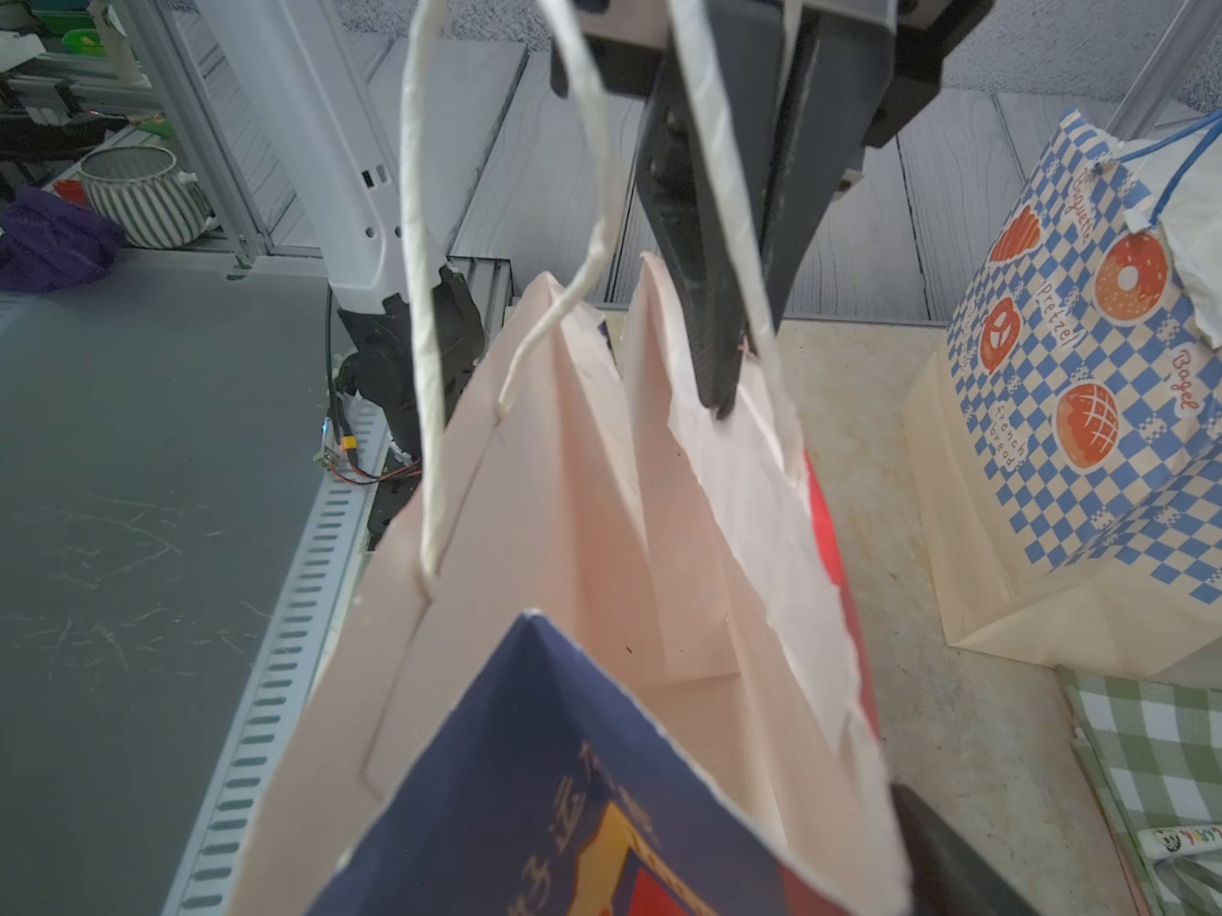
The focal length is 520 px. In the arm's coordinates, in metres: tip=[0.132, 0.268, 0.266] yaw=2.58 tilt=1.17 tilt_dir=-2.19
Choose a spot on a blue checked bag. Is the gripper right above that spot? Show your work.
Blue checked bag: pixel (1130, 446)
Going straight down, the gripper lands at: (601, 915)
Offset right in the image ≈ 0.259 m
Offset up in the image ≈ 0.177 m
Image right, in the arm's axes = (cos(yaw), sin(yaw)) = (cos(2.58), sin(2.58)) = (-0.846, 0.533)
Image up, in the arm's axes = (-sin(yaw), cos(yaw)) = (-0.533, -0.846)
Move = offset right × image right + offset up × image up = 0.259 × (-0.846, 0.533) + 0.177 × (-0.533, -0.846) = (-0.313, -0.012) m
Goal = tip + move = (0.132, 0.268) + (-0.313, -0.012) = (-0.181, 0.256) m
Distance to move = √((-0.313)² + (-0.012)²) = 0.313 m
Lined up (within 0.02 m)? 0.313 ≥ 0.02, so no
